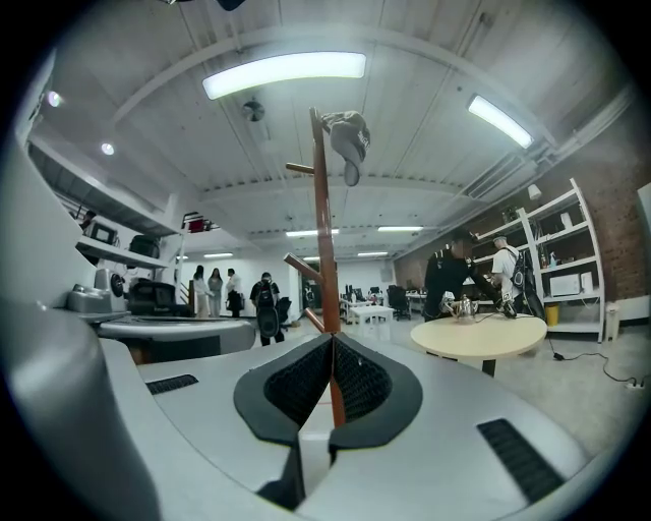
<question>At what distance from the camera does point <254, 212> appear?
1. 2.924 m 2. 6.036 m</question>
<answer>1. 2.924 m</answer>
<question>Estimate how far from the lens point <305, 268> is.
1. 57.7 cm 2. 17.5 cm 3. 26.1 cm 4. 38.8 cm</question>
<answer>3. 26.1 cm</answer>
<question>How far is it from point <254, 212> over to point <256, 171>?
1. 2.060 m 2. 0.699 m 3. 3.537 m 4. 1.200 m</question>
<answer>4. 1.200 m</answer>
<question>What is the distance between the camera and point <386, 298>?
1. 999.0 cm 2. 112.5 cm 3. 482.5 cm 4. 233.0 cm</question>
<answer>3. 482.5 cm</answer>
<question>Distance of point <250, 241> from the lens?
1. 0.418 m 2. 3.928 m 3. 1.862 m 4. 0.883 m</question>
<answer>2. 3.928 m</answer>
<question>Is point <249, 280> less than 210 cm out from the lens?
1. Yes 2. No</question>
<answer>2. No</answer>
